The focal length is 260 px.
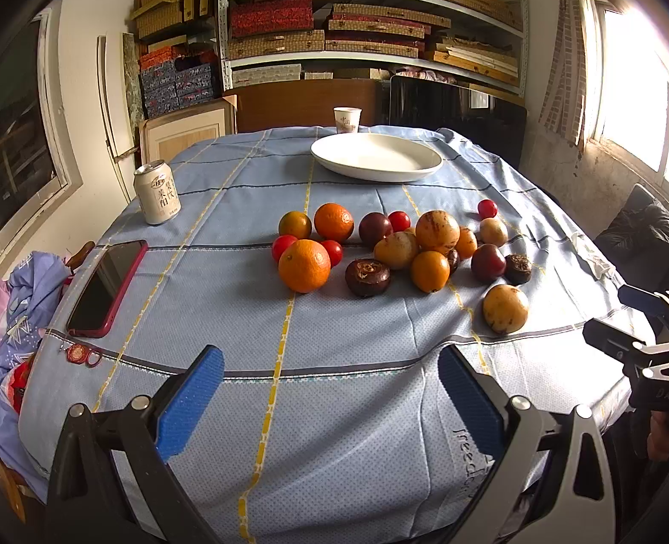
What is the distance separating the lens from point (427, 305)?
225 millimetres

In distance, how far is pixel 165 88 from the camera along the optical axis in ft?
3.534

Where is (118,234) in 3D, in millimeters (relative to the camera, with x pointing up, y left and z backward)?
(63, 353, -318)

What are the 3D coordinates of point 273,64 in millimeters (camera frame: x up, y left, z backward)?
(1179, 340, -1114)

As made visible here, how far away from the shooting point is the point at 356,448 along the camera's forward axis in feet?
0.395

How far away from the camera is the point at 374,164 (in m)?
0.480

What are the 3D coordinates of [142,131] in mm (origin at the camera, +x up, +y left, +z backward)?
(860, 1161, -1108)

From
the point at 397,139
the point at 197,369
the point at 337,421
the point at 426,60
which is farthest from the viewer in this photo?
the point at 426,60

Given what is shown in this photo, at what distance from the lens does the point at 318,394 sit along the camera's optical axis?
155 mm

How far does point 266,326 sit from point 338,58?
1526 mm

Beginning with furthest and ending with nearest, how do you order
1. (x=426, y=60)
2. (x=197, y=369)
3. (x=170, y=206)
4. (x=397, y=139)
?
(x=426, y=60)
(x=397, y=139)
(x=170, y=206)
(x=197, y=369)

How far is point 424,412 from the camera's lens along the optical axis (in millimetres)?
137

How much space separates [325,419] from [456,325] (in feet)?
0.393

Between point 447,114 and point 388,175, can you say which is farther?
point 447,114

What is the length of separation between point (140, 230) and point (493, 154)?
0.833 metres

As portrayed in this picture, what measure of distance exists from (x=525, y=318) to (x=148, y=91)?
1.997 meters

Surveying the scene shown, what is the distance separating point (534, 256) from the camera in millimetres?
289

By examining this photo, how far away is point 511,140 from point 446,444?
1.870m

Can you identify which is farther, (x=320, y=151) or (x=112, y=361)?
(x=320, y=151)

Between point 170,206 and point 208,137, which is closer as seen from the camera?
point 170,206

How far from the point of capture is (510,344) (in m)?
0.180

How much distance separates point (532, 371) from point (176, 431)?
0.234 metres

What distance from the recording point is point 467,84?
1157 mm
